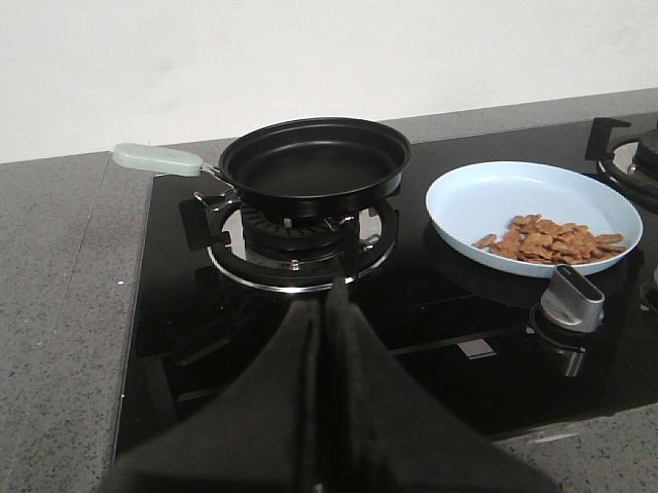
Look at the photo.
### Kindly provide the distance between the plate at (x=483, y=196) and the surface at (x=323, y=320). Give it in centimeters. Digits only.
43.9

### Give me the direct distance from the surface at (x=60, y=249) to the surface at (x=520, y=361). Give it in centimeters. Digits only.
41.3

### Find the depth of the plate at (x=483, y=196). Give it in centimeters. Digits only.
51.8

